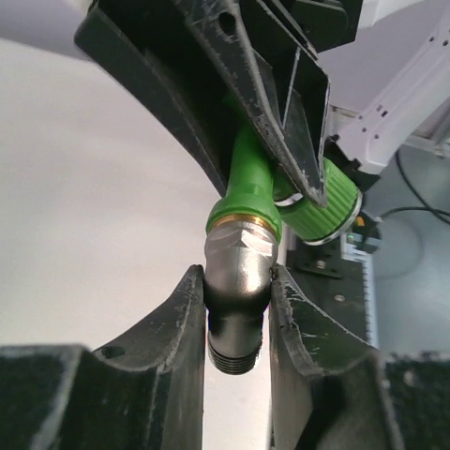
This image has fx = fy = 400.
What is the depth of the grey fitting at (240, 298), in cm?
13.4
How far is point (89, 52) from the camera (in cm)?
16.9
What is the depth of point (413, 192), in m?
0.72
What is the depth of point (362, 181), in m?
0.50
